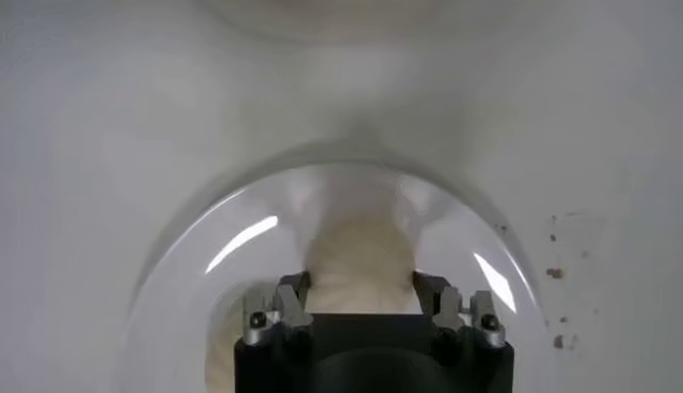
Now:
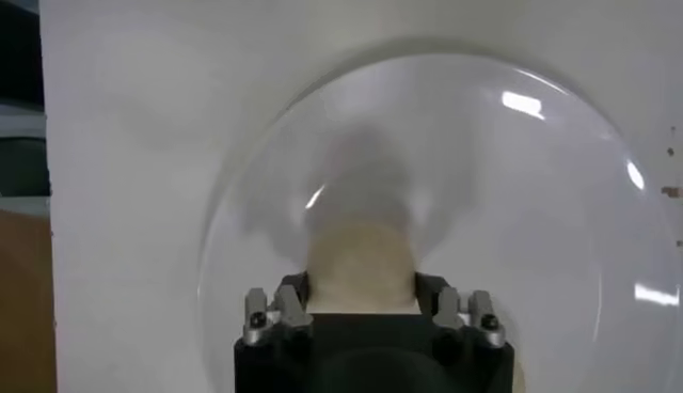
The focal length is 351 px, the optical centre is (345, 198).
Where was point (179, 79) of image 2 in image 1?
[115, 180]
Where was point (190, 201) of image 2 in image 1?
[119, 284]
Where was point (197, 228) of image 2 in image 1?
[124, 307]
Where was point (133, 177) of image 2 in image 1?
[70, 264]
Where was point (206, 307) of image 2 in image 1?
[126, 379]
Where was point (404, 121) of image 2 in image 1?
[299, 220]
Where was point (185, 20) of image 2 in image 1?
[122, 132]
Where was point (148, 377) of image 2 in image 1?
out of view
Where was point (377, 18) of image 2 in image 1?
[283, 130]
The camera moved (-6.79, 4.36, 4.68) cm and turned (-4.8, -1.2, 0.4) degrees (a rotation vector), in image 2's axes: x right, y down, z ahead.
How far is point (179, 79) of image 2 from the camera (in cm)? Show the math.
In image 1: (115, 180)
Lens distortion: small
Corrected for the turn = (115, 180) rotated by (4.8, 1.2, -0.4) degrees = (123, 152)
Shift in y = 152 - 79 = 73 px
Pixels from centre = 152 - 198 = -46 px
Depth = (focal length × move down - pixels from centre × move ahead) / shift = (351 × 4.36 - (-46) × 4.68) / 73 = (1530.36 - (-215.28)) / 73 = 1745.64 / 73 = 23.9 cm
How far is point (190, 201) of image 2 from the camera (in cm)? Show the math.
In image 1: (119, 284)
Lens distortion: small
Corrected for the turn = (119, 284) rotated by (4.8, 1.2, -0.4) degrees = (133, 254)
Shift in x = 133 - 190 = -57 px
Pixels from centre = 133 - 345 = -212 px
Depth = (focal length × move right - pixels from centre × move ahead) / shift = (351 × (-6.79) - (-212) × 4.68) / (-57) = (-2383.29 - (-992.16)) / (-57) = -1391.13 / (-57) = 24.4 cm
